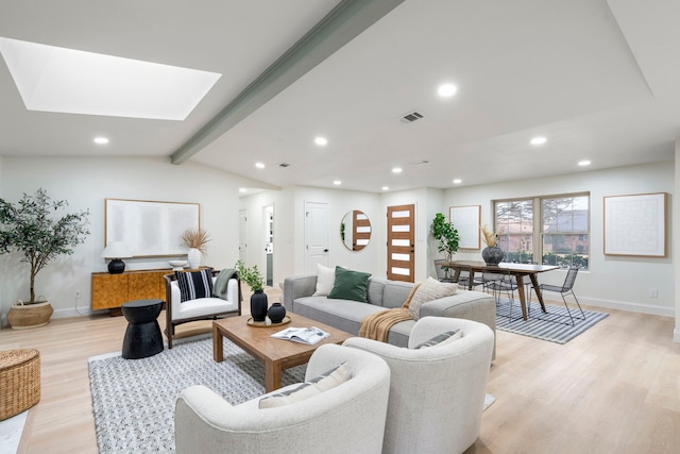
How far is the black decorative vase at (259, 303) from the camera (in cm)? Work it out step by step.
Edges: (259, 289), (259, 322)
Real size ~ 29.6 cm
Apparent size = 322 - 289 = 33 px
Focal length ~ 330 px
Distance = focal length * real size / apparent size = 330 * 29.6 / 33 = 296.0 cm
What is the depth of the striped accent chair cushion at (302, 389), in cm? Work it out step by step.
Edges: (258, 408), (350, 369)
Real size ~ 37.4 cm
Apparent size = sqrt((350 - 258)**2 + (408 - 369)**2) = 100 px
Distance = focal length * real size / apparent size = 330 * 37.4 / 100 = 123.4 cm
